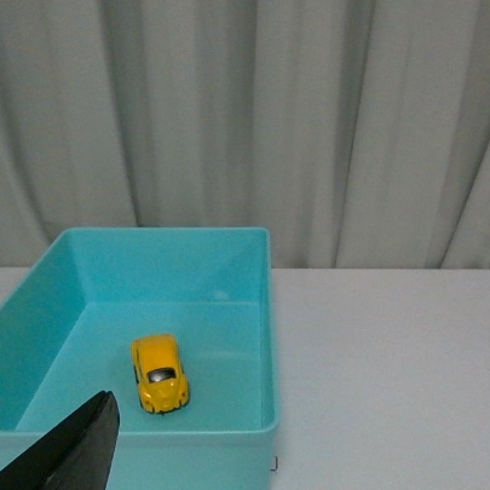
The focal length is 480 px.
Report the distance the toy at [160, 374] lies ahead of the fingertips along the gripper's heading. (Unit: centimetres)
Answer:
Approx. 25.6 centimeters.
The toy at [160, 374] - right of the hand or not? (yes/no)
Answer:
No.
